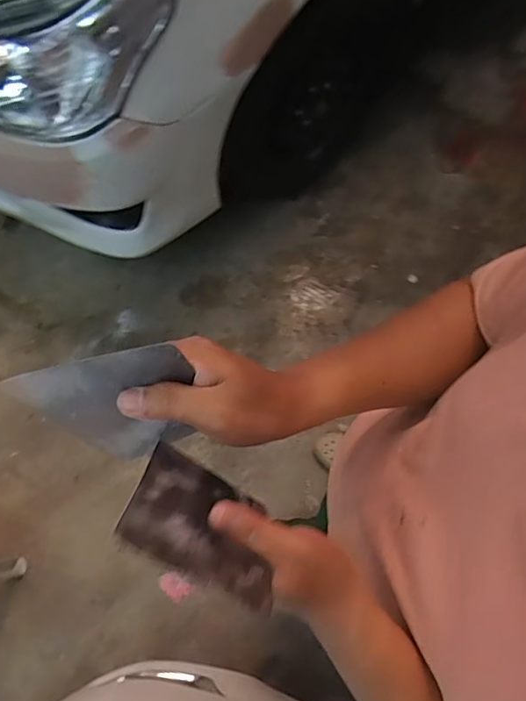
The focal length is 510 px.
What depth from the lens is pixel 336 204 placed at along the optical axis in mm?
1805

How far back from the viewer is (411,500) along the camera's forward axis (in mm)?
393

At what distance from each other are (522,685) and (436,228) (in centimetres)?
170.4

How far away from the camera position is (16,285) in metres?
1.783

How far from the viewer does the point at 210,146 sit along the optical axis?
4.095 feet

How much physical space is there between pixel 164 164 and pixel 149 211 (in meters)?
0.142

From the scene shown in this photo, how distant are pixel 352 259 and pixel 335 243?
8.0 centimetres

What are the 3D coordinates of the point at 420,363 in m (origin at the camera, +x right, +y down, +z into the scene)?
(0.128, 0.011, 0.411)

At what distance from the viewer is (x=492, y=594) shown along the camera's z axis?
279 mm

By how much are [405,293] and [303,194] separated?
0.483 metres

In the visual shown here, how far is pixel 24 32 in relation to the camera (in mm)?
940

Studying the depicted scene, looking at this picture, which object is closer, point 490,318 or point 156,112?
point 490,318

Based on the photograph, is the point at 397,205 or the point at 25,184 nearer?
the point at 25,184

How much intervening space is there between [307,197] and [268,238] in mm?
199

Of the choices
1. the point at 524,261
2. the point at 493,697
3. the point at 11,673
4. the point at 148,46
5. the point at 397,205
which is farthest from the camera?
the point at 397,205

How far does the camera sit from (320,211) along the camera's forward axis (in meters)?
1.794

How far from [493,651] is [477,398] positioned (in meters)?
0.160

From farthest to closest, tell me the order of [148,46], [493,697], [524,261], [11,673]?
[11,673] > [148,46] > [524,261] > [493,697]

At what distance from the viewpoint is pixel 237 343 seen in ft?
5.445

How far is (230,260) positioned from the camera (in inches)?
67.64

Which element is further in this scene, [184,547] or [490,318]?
[490,318]

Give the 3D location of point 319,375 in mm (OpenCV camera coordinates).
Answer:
(43, 19, 384)

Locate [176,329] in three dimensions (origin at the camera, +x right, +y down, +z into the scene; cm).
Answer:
(-27.2, -6.4, 166.0)
